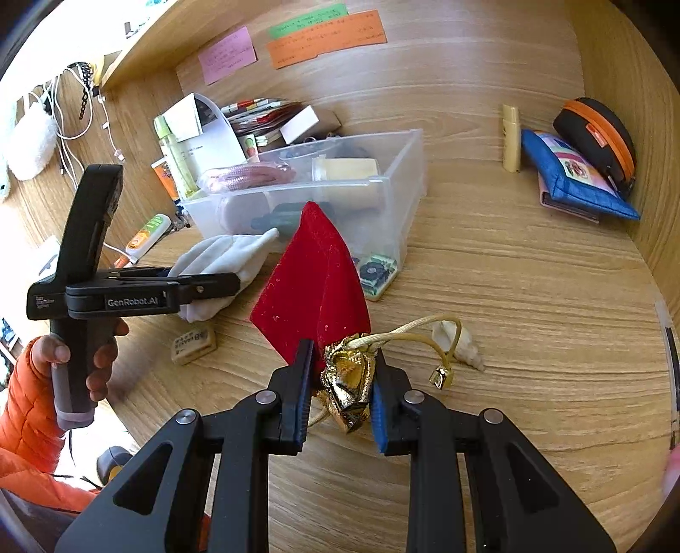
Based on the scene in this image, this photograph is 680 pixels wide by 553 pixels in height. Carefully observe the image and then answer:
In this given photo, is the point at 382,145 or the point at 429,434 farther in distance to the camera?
the point at 382,145

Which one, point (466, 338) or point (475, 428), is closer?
point (475, 428)

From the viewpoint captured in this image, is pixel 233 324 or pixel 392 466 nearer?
pixel 392 466

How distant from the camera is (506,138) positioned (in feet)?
0.890

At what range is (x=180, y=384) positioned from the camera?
166 mm

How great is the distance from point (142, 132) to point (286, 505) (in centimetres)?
63.1

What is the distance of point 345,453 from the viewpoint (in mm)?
112

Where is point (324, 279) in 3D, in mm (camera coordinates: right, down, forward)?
(-5, -2, 124)

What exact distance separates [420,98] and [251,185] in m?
0.291

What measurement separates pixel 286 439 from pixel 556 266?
0.229 meters

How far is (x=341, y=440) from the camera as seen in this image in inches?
4.67

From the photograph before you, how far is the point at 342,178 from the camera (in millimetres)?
242

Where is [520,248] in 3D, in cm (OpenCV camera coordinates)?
(16.2, -3.0, 18.7)

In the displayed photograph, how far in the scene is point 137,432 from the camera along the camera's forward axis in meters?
0.135

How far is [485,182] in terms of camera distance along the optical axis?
289 millimetres

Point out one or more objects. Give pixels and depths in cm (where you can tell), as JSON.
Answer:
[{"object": "seashell", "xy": [461, 343], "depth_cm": 12.9}, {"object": "red velvet pouch", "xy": [315, 281], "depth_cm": 12.6}, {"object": "wooden eraser block", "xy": [194, 343], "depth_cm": 18.0}, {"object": "bin", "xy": [400, 170], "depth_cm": 17.6}, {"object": "cream tube", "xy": [510, 136], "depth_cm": 26.1}, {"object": "black-orange case", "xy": [599, 136]}]

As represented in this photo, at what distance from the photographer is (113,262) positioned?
373 millimetres

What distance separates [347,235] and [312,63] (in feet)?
1.179
